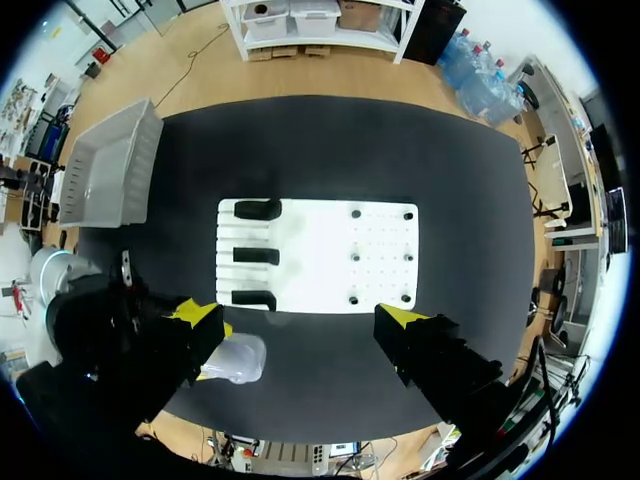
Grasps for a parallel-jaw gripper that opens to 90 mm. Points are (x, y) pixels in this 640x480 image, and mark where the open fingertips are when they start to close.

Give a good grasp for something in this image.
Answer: [[257, 282], [257, 310]]

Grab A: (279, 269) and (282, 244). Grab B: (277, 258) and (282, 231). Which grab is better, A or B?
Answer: A

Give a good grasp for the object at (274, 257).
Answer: [[258, 269], [259, 239]]

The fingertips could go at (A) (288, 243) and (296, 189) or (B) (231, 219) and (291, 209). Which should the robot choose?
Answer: B

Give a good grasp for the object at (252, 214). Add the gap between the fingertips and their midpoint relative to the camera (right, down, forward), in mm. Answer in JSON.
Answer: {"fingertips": [[259, 229], [261, 193]], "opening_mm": 50, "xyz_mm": [-64, -30, 285]}

